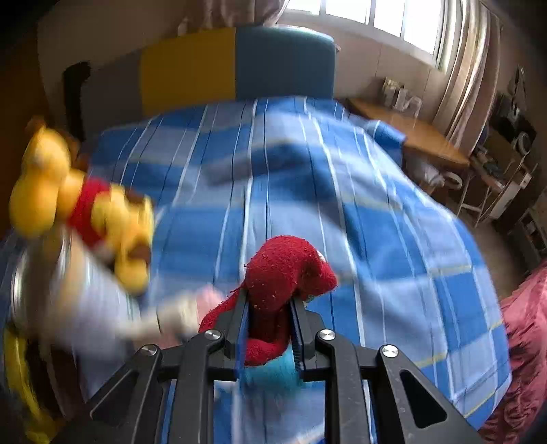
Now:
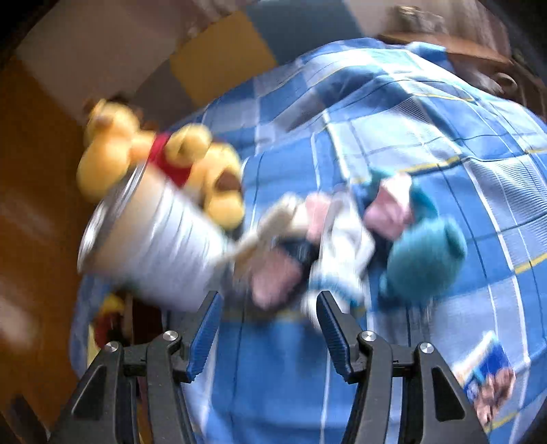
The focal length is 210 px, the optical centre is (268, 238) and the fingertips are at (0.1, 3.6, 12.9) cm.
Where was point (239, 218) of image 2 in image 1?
[144, 287]
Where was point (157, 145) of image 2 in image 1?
[85, 195]
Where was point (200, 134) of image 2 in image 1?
[121, 205]
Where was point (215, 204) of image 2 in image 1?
[125, 270]
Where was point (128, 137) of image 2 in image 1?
[62, 180]
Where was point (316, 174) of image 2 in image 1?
[218, 257]
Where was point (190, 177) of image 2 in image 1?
[106, 239]
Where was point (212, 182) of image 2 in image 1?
[125, 248]
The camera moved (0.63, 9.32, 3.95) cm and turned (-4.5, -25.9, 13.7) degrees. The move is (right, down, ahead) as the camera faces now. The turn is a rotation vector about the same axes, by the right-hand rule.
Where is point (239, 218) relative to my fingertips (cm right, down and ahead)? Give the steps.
Match in image 1: (144, 287)
Lens distortion: too large to triangulate
Depth ≈ 25.4 cm
Right of the camera = (x - centre x) · depth / focal length = (239 - 268) · 25.4 / 210 = -3.5 cm
Down from the camera = (y - centre y) · depth / focal length = (218 - 238) · 25.4 / 210 = -2.4 cm
From the fingertips = (right, down, depth) - fingertips = (-3.5, -2.4, 25.4) - (0.1, 3.6, 12.9) = (-3.6, -6.0, 12.5) cm
Between the fingers? no
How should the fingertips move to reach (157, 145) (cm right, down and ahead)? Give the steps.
Match in image 1: (85, 195)
Lens distortion: too large to triangulate
Depth ≈ 21.3 cm
Right of the camera ≈ -13.6 cm
Down from the camera ≈ -11.3 cm
From the fingertips = (right, down, depth) - fingertips = (-13.6, -11.3, 21.3) - (0.1, 3.6, 12.9) = (-13.7, -14.9, 8.4) cm
Between the fingers? no
